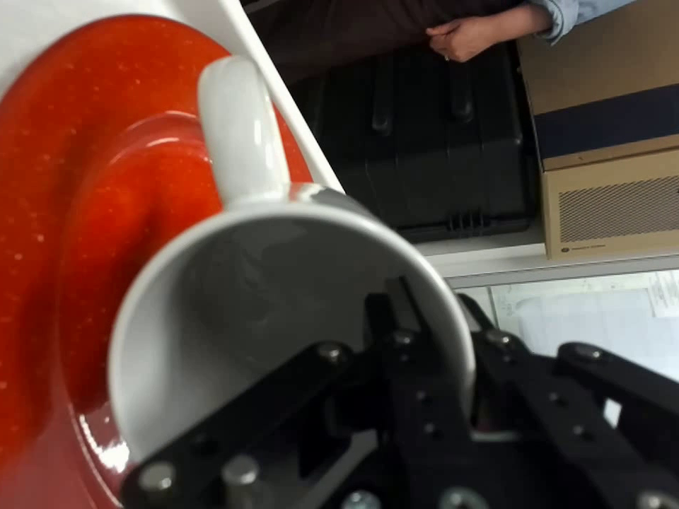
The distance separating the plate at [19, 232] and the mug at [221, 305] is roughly 7.4 centimetres.
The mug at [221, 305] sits 18.8 centimetres from the camera.
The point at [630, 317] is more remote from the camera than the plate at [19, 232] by 366.6 centimetres.
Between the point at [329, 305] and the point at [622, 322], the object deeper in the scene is the point at [622, 322].
